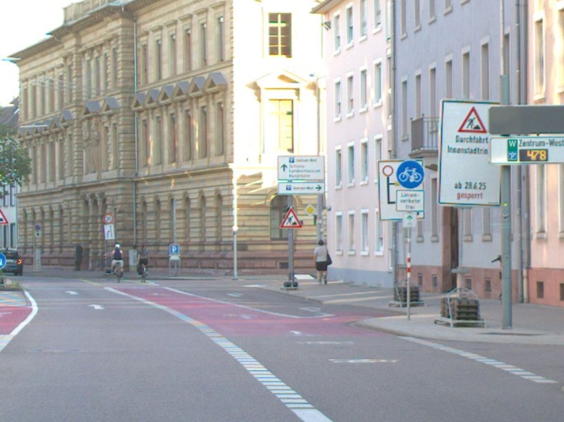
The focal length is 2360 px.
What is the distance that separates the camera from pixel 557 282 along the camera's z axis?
192 feet

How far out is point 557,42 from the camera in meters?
58.5

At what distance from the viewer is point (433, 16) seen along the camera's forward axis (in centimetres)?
7762

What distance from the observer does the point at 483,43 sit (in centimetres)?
6861
